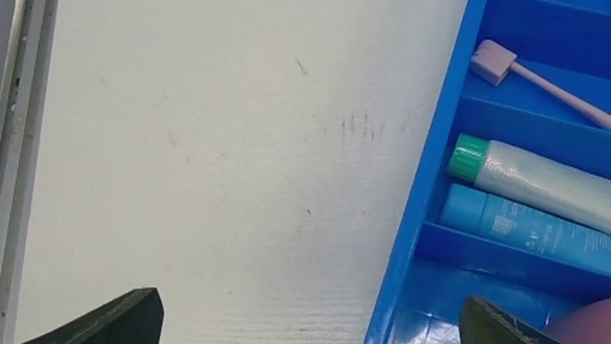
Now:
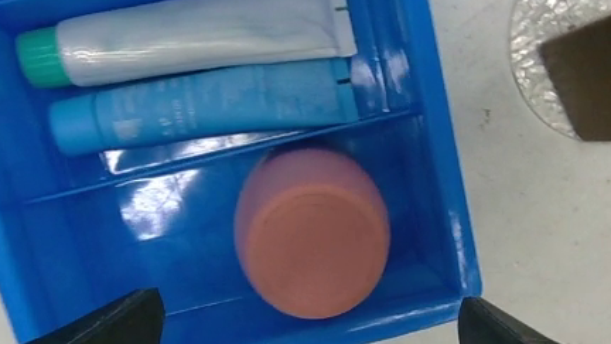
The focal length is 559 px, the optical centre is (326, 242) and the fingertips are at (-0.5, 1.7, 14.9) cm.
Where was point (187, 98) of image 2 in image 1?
[559, 228]
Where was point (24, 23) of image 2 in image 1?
[469, 130]
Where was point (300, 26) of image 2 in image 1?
out of view
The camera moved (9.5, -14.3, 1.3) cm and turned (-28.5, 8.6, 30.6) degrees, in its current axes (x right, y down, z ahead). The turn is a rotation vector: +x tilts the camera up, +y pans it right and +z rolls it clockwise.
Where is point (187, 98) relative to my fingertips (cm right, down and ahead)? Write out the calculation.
Same point in image 1: (559, 228)
Lens distortion: small
Without the rotation = (559, 228) rotated by (28.5, -8.6, -30.6) degrees = (378, -179)
Parallax in y = -179 - 98 = -277 px
Pixels from centre = -179 - 242 = -421 px
Depth = (focal length · move down - pixels from centre · move ahead) / parallax = (559 · (-14.3) - (-421) · 1.3) / (-277) = (-7993.7 - (-547.3)) / (-277) = -7446.4 / (-277) = 26.9 cm
Right of the camera = (x - centre x) · depth / focal length = (187 - 326) · 26.9 / 559 = -6.7 cm
Down from the camera = (y - centre y) · depth / focal length = (98 - 242) · 26.9 / 559 = -6.9 cm
From the fingertips = (right, down, depth) - fingertips = (-6.7, -6.9, 26.9) - (-0.5, 1.7, 14.9) = (-6.2, -8.6, 12.0) cm
Is that point where the fingertips would close? no
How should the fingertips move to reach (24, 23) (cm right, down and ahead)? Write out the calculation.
Same point in image 1: (469, 130)
Lens distortion: small
Without the rotation = (469, 130) rotated by (28.5, -8.6, -30.6) degrees = (228, -261)
Parallax in y = -261 - 23 = -284 px
Pixels from centre = -261 - 242 = -503 px
Depth = (focal length · move down - pixels from centre · move ahead) / parallax = (559 · (-14.3) - (-503) · 1.3) / (-284) = (-7993.7 - (-653.9)) / (-284) = -7339.8 / (-284) = 25.8 cm
Right of the camera ≈ -14.1 cm
Down from the camera ≈ -10.3 cm
From the fingertips = (right, down, depth) - fingertips = (-14.1, -10.3, 25.8) - (-0.5, 1.7, 14.9) = (-13.6, -12.0, 10.9) cm
Is that point where the fingertips would close? no
